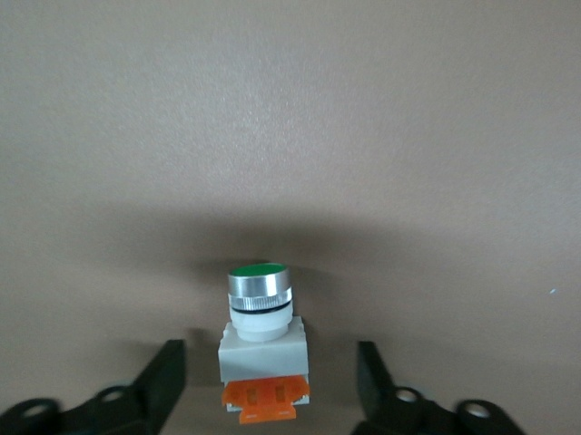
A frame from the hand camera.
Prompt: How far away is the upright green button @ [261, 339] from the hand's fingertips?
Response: 23mm.

